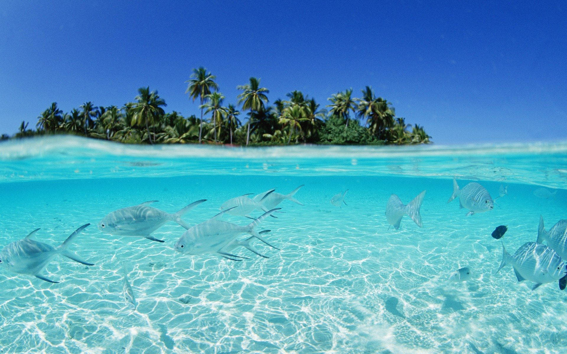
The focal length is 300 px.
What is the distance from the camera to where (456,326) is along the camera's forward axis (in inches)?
232

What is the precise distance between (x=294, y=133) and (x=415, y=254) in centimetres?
3883

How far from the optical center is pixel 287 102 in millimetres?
52594

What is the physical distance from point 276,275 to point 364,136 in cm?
4540

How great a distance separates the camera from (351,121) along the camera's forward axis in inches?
2052

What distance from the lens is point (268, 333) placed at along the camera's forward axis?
18.5 feet

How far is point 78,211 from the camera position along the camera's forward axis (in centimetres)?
1844

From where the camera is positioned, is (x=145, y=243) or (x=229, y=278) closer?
(x=229, y=278)

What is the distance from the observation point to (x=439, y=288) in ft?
24.3

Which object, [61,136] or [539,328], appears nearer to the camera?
[539,328]

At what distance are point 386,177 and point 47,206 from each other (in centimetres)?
3426

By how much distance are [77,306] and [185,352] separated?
3.05m

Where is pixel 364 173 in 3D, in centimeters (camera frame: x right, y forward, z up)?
(895, 3288, 34)

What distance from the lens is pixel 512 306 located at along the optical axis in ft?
21.7

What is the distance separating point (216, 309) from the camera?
6387 mm

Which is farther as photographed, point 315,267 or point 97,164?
point 97,164

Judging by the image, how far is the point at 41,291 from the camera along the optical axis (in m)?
7.16

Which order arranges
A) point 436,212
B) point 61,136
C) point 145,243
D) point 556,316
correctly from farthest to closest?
point 436,212 → point 61,136 → point 145,243 → point 556,316

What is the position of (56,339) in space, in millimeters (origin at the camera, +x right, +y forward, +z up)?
(-4105, 5398, -2942)

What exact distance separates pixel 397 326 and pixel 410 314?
1.98 feet

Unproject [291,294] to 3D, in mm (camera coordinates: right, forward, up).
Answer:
(183, 6988, -2752)

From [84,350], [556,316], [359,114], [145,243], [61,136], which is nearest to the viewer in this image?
[84,350]

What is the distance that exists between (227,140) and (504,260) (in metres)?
50.4
